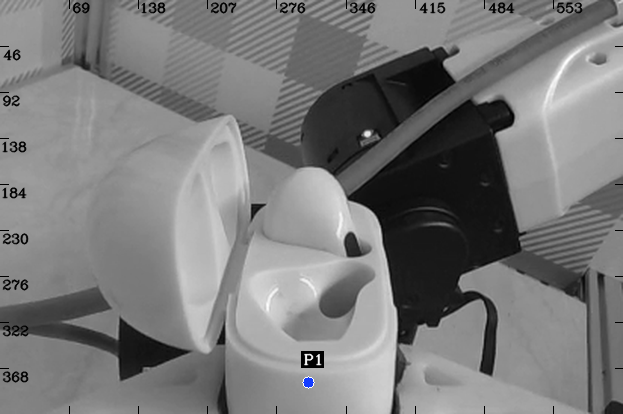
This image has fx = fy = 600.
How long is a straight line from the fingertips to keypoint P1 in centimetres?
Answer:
3.1
